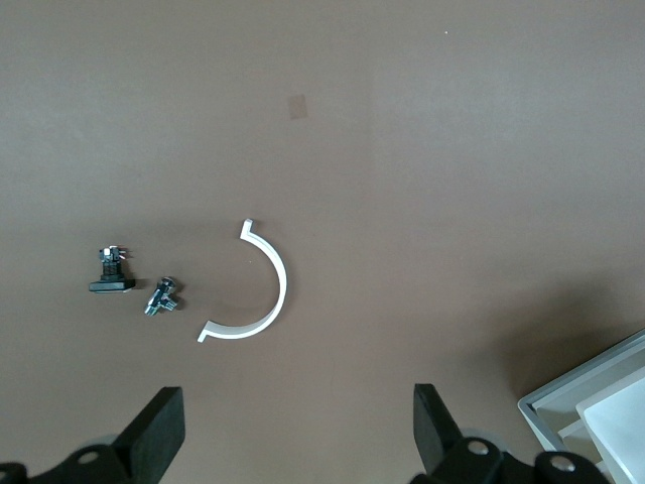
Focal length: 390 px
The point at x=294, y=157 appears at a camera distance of 0.54m.
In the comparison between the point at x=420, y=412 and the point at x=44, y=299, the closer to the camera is the point at x=420, y=412.
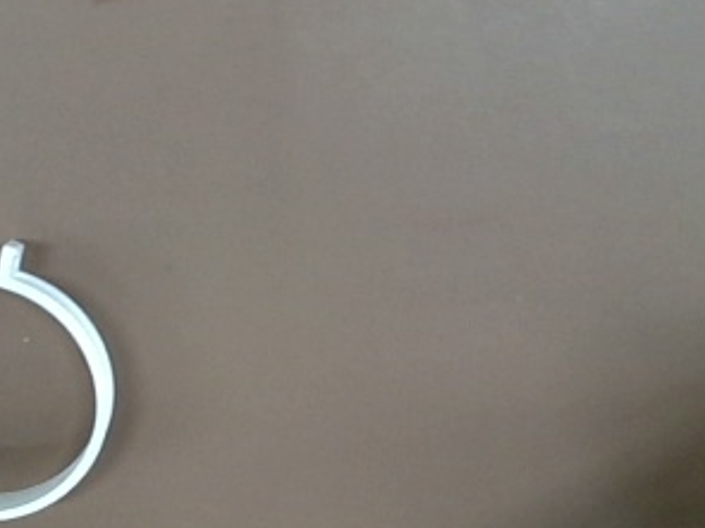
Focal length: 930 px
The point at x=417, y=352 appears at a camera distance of 0.59m.
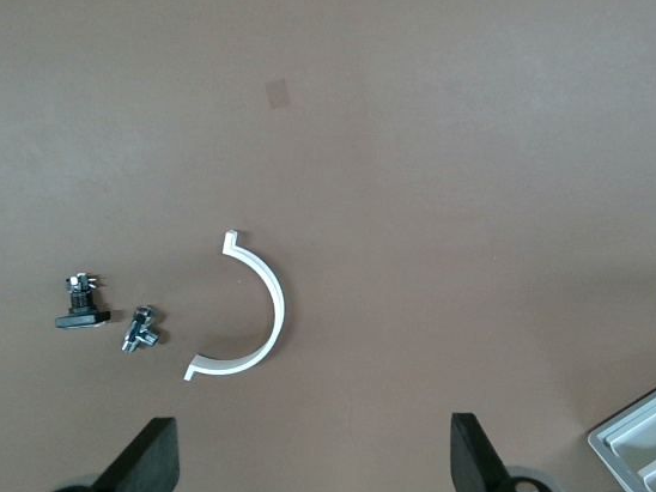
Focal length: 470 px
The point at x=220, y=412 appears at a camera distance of 0.60m.
